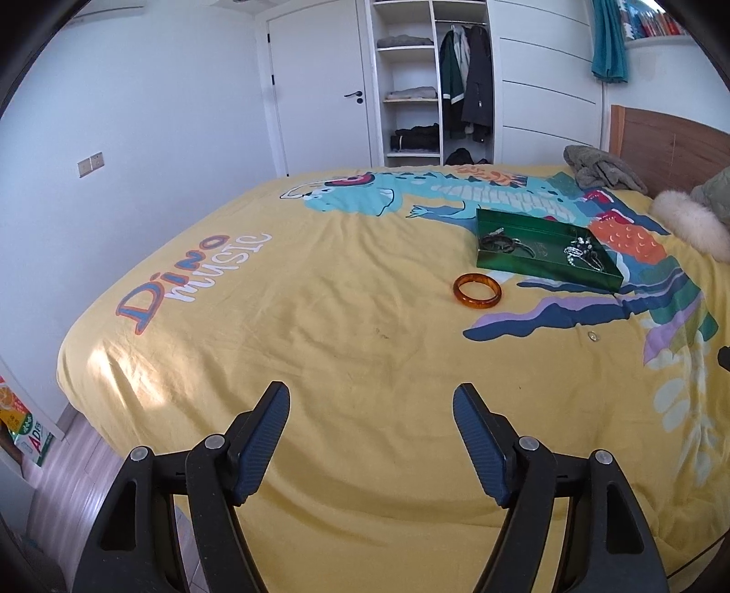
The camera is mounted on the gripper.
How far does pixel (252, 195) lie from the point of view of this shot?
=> 104 centimeters
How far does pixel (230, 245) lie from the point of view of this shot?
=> 62 centimeters
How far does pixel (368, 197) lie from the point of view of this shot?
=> 78 centimeters
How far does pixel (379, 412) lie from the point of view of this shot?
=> 27 centimeters
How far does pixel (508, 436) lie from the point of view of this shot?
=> 7 centimeters
